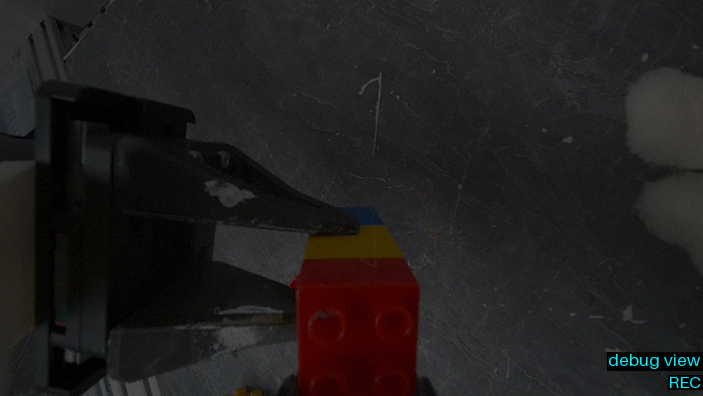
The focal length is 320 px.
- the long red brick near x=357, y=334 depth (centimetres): 7.9
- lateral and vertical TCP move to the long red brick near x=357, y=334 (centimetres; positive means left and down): [+0.2, -2.7]
